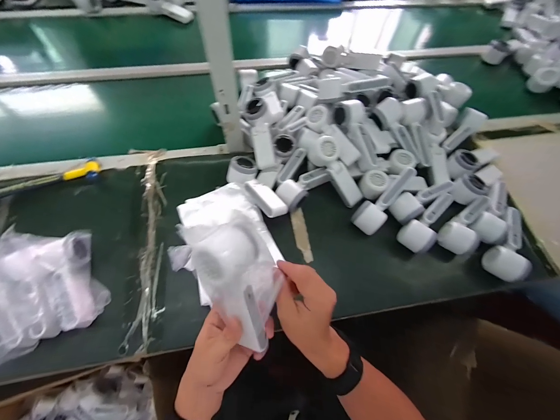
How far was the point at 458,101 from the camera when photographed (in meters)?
0.671

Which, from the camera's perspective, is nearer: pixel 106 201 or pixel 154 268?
pixel 154 268

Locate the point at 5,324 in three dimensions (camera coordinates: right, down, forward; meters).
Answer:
(-0.434, 0.181, 0.390)

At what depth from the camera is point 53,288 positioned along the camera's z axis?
0.417 meters

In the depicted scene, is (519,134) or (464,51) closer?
(519,134)

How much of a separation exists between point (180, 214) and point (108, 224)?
0.585 feet

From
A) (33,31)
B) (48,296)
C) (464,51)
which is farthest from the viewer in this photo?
(33,31)

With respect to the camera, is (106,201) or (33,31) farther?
(33,31)

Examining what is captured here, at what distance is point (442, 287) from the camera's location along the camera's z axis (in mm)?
486

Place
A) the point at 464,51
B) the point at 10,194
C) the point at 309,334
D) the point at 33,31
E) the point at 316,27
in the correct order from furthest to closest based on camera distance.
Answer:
the point at 316,27 → the point at 33,31 → the point at 464,51 → the point at 10,194 → the point at 309,334

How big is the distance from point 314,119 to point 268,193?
0.739 ft

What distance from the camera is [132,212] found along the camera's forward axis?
1.768 feet

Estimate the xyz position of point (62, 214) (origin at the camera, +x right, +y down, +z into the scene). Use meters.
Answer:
(-0.464, 0.010, 0.525)

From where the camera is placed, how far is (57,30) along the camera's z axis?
1147 millimetres

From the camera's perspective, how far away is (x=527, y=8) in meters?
0.926

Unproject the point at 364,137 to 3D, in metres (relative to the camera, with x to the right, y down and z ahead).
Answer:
(0.189, -0.163, 0.549)

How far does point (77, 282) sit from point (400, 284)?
62.1cm

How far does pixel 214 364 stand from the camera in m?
0.303

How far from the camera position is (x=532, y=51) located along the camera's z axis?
79.8 centimetres

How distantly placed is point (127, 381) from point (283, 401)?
0.486 metres

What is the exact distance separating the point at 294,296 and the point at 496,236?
1.565 feet

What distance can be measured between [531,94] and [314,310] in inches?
43.39

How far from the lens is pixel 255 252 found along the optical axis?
0.283 metres
